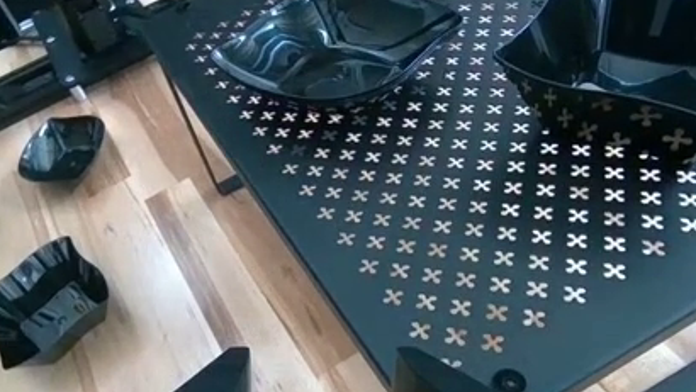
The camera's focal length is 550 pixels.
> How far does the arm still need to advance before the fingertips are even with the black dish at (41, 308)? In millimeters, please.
The black dish at (41, 308) is 287 mm ahead.
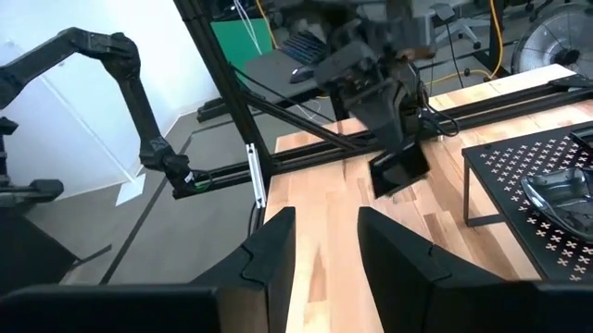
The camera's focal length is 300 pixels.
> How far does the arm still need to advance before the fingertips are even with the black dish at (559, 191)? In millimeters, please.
The black dish at (559, 191) is 172 mm ahead.
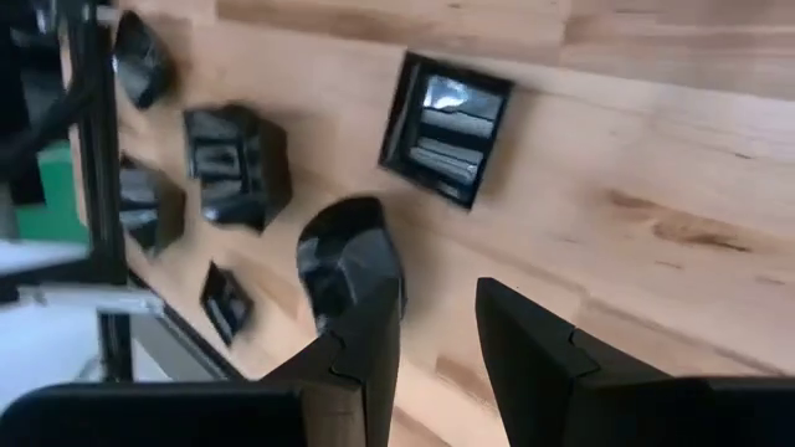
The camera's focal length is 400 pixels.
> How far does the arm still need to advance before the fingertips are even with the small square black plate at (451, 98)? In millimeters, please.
The small square black plate at (451, 98) is 109 mm ahead.
